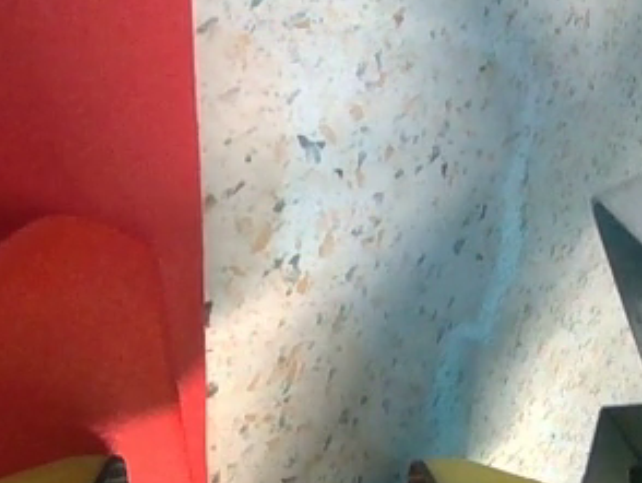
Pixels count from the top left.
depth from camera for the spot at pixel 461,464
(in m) About 0.088 m.
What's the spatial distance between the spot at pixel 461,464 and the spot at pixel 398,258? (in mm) About 60 mm.
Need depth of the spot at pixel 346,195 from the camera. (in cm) About 12.5 cm.
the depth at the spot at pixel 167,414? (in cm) About 10.0 cm.
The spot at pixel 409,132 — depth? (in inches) About 5.3 in.
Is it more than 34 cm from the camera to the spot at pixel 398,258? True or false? False.
